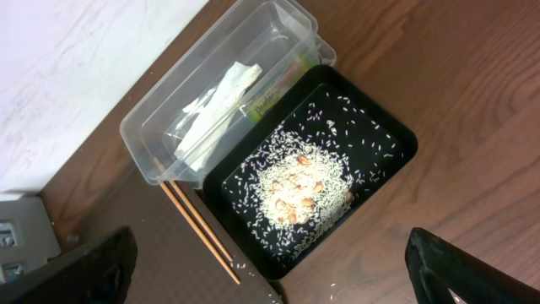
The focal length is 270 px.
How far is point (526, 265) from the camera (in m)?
0.303
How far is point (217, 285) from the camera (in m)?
0.427
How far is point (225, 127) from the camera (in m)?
0.416
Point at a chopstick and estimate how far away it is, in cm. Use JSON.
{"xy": [199, 232], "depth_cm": 45.2}
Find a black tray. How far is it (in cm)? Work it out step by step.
Pixel: (375, 129)
Edge pixels: (231, 235), (374, 101)
Size in pixels = sqrt((374 - 231)^2 + (235 - 101)^2) = 196 px
Actual size ≈ 28.8 cm
Distance = focal length * actual size / size in pixels = 270 * 28.8 / 196 = 39.7 cm
